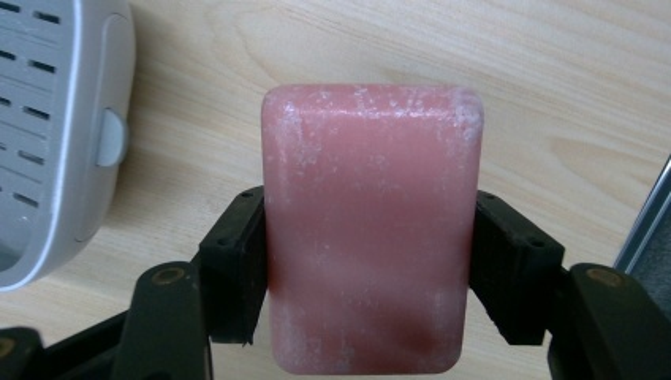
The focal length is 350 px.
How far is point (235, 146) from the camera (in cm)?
16.5
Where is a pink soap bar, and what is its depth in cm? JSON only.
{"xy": [371, 146], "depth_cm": 7.2}
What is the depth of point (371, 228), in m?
0.076
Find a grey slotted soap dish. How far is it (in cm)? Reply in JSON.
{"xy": [65, 37], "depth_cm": 9.9}
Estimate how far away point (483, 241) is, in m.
0.081
